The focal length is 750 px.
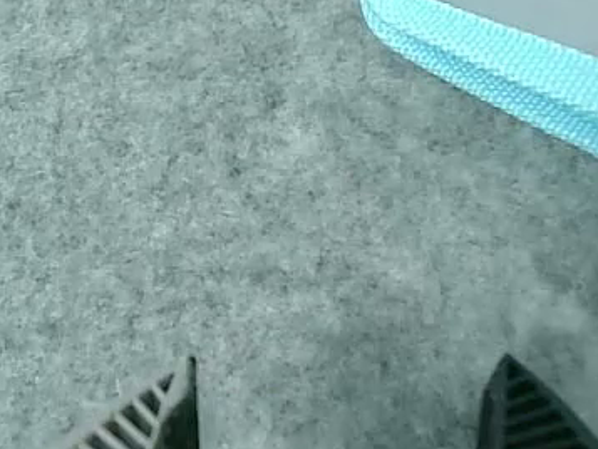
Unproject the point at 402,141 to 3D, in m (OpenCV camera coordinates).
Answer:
(0.024, -0.019, 0.179)

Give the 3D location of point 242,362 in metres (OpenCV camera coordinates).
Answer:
(-0.013, 0.031, 0.170)

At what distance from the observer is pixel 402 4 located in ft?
0.55

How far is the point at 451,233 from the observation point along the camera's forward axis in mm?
168

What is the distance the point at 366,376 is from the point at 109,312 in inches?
2.57

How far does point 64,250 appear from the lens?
0.632 feet

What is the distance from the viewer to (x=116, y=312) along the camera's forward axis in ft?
0.60

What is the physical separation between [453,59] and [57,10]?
125 mm

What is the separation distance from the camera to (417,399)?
0.16 metres

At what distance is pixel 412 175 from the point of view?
6.91 inches

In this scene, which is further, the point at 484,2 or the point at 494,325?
the point at 484,2

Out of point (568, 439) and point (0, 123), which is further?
point (0, 123)

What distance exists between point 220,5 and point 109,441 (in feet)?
0.46

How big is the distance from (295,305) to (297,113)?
0.163 feet

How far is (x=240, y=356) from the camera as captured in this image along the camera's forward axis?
0.558ft

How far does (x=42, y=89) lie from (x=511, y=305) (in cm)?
14.1

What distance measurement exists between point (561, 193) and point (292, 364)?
69 mm

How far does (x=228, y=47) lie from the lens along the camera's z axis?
0.20 meters

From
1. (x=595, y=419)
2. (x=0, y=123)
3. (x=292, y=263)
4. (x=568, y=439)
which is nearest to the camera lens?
(x=568, y=439)

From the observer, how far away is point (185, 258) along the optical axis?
0.18 metres

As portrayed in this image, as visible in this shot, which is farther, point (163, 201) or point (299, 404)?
point (163, 201)

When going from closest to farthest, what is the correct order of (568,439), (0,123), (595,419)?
(568,439) → (595,419) → (0,123)

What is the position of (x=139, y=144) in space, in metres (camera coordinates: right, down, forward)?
(-0.042, -0.021, 0.198)
